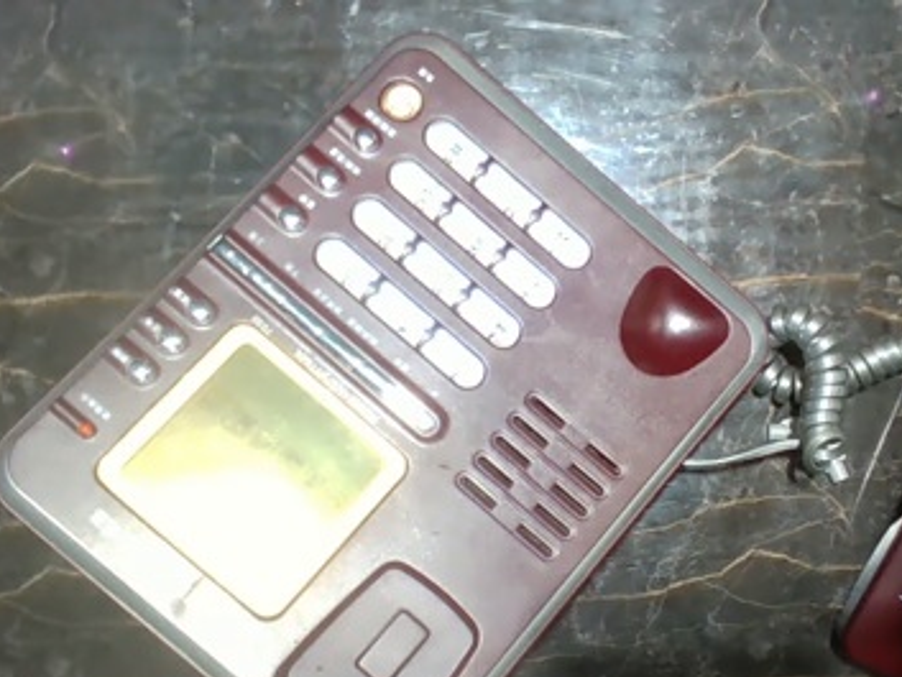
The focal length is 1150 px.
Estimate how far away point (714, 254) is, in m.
0.422
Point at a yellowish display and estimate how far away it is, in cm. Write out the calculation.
Position in the image: (254, 468)
Edges: (167, 394), (339, 546)
Size in the image = √((339 − 167)² + (546 − 394)²) = 230 px
Physical size ≈ 7.3 cm
Depth = focal length × physical size ÷ size in the image = 1150 × 7.3 ÷ 230 = 36.5 cm
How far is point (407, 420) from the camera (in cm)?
37.6
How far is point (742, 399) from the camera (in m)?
0.421
